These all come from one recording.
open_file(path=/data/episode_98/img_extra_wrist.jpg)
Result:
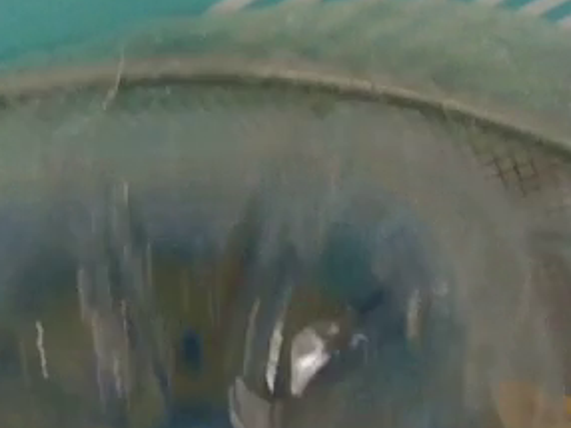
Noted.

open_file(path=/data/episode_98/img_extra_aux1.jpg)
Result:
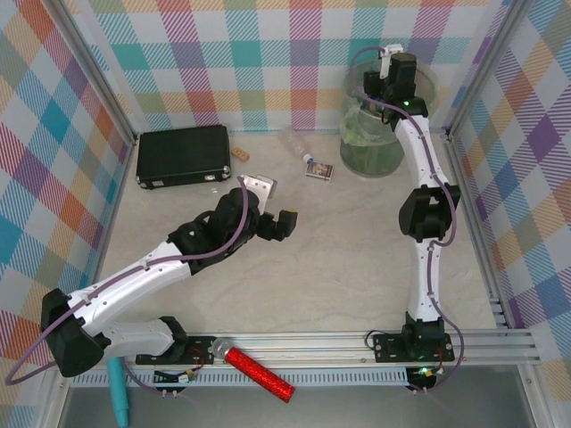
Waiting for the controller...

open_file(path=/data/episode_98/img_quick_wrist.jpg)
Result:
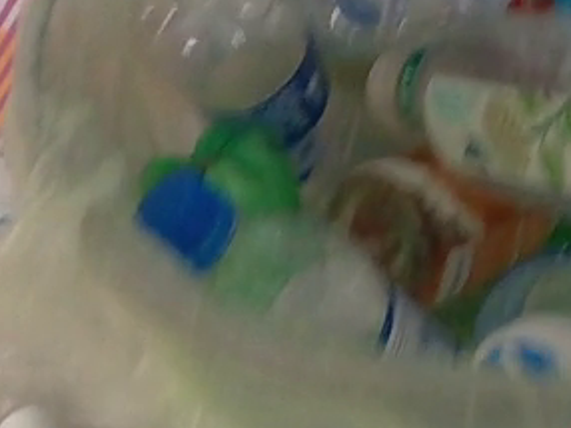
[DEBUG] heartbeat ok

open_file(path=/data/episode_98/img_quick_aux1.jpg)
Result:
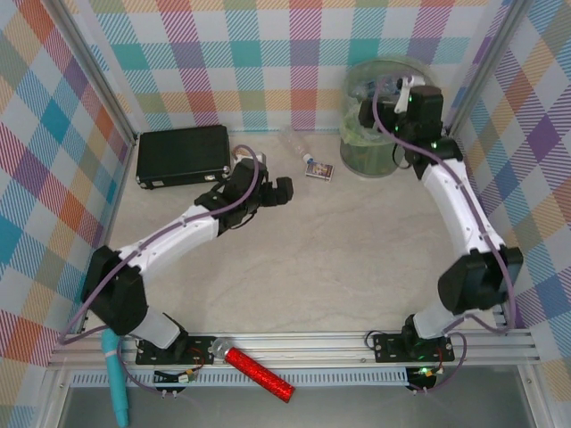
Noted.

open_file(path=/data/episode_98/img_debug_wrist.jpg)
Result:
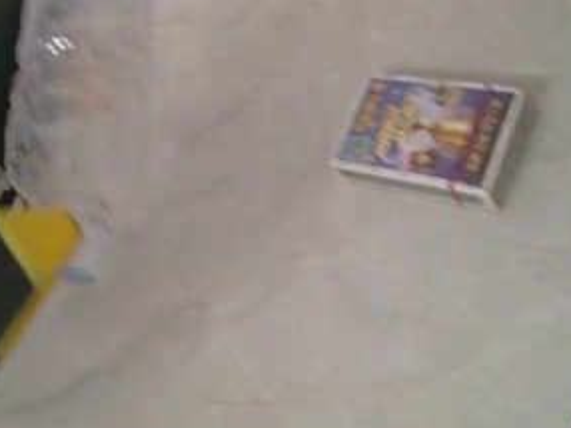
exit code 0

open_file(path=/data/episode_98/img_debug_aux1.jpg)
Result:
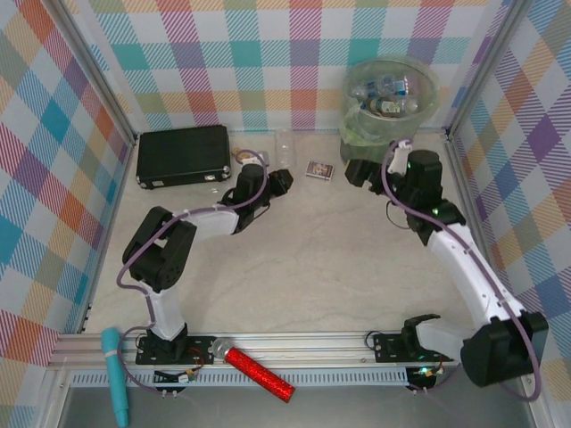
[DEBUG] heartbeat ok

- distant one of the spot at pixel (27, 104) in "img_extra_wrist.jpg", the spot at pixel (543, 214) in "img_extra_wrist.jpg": the spot at pixel (543, 214) in "img_extra_wrist.jpg"
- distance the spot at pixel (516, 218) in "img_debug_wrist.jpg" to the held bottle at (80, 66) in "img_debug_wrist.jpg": 21.6 centimetres
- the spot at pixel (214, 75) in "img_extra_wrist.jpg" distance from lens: 16.4 centimetres
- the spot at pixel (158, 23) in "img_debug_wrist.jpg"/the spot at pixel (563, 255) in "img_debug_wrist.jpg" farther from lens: the spot at pixel (158, 23) in "img_debug_wrist.jpg"
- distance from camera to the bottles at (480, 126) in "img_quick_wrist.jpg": 25.9 centimetres
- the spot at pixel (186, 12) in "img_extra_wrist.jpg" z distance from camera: 17.3 centimetres
